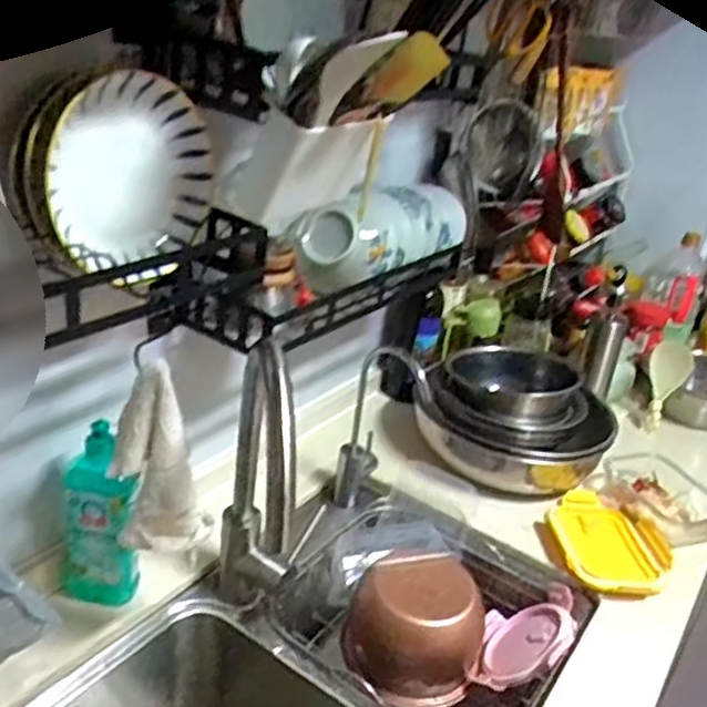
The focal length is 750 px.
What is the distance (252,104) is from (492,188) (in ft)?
2.120

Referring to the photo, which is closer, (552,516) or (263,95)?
(263,95)

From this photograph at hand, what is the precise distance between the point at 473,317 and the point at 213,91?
74.4 cm

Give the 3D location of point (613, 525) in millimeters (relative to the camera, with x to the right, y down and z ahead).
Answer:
(357, 237, 1025)

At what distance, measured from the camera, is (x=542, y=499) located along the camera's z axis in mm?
1063

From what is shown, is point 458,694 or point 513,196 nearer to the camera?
point 458,694

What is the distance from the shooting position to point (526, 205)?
48.89 inches

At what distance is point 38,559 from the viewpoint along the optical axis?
2.554ft

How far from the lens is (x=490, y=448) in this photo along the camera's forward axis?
1035 millimetres

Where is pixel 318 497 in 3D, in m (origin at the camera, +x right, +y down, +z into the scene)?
(-0.049, 0.199, 1.036)

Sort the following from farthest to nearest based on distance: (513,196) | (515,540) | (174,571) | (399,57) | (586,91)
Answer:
(586,91), (513,196), (515,540), (174,571), (399,57)

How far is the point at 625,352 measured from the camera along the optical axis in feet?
4.737

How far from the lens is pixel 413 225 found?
3.162 feet

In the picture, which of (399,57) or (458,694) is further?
(458,694)

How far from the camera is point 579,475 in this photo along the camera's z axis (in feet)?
3.519

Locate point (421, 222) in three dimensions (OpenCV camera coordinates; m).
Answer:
(0.090, -0.173, 0.980)

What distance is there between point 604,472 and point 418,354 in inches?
13.53

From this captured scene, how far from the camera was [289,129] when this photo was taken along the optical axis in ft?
2.032

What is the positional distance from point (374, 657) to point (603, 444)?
1.503ft

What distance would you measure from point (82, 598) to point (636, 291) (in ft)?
3.714

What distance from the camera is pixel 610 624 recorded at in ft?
2.903

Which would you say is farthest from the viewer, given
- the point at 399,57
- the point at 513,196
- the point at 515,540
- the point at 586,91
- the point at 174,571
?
the point at 586,91

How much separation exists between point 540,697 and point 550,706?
2.6 cm
